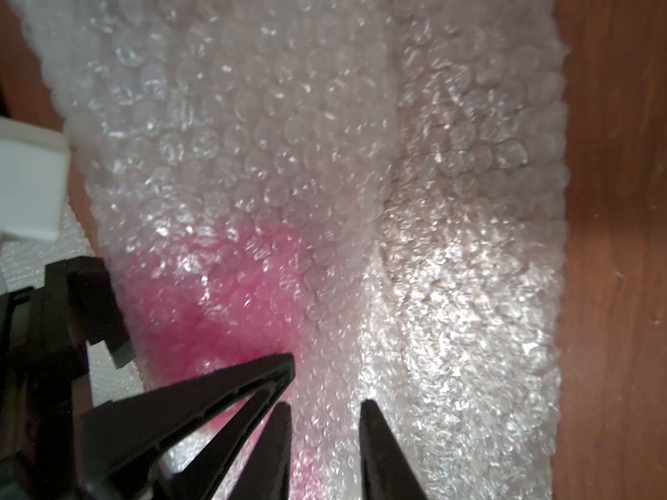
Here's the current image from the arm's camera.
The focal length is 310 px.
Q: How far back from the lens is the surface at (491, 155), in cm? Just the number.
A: 11.7
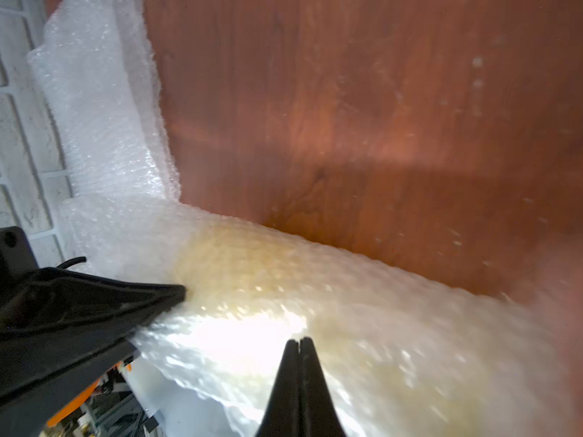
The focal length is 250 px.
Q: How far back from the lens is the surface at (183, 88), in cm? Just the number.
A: 21.1
